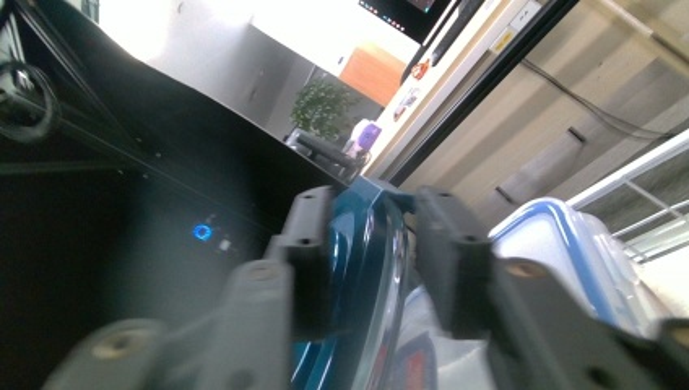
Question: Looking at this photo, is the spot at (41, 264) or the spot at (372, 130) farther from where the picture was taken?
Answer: spot at (372, 130)

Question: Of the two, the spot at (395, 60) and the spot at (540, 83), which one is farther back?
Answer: spot at (395, 60)

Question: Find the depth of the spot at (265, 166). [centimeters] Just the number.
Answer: 131.8

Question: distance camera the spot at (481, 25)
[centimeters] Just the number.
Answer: 111.3

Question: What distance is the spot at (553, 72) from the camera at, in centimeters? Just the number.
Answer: 114.4

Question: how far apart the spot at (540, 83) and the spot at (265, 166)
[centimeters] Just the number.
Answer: 99.7

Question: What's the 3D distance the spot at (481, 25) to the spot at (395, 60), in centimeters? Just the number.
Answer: 244.2

